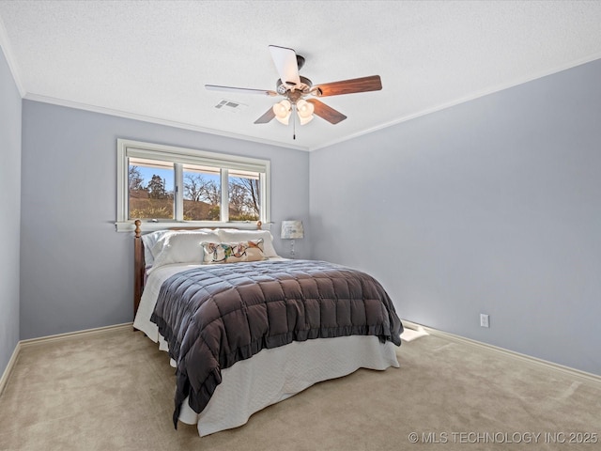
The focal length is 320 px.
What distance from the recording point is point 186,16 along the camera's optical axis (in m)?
1.92

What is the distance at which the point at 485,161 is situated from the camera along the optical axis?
2.94m

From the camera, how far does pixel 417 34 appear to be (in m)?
2.11

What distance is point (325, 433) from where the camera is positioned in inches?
68.1

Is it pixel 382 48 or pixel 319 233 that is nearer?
pixel 382 48

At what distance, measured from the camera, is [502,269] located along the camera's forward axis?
2834mm

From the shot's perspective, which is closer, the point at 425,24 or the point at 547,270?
the point at 425,24

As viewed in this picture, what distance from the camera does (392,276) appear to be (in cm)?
383

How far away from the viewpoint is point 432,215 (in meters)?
3.39

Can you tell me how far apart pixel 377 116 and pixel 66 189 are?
340 cm

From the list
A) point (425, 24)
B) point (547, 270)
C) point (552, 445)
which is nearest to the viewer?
point (552, 445)

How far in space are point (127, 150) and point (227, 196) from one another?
1.33 metres

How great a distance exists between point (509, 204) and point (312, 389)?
2.27 metres

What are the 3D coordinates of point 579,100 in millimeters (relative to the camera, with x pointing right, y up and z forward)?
(2124, 953, 2414)

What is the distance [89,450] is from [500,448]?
209 centimetres

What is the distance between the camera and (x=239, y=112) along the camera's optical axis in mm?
3506

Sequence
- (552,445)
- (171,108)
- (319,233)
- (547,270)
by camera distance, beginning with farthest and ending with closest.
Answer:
(319,233)
(171,108)
(547,270)
(552,445)

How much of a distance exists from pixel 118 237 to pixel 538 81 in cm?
428

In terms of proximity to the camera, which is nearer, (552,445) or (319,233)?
(552,445)

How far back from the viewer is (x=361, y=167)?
423 cm

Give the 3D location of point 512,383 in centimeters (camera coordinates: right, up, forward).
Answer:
(152, -113, 228)

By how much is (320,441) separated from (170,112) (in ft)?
11.1

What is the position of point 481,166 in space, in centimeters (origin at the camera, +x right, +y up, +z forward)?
(170, 55, 298)
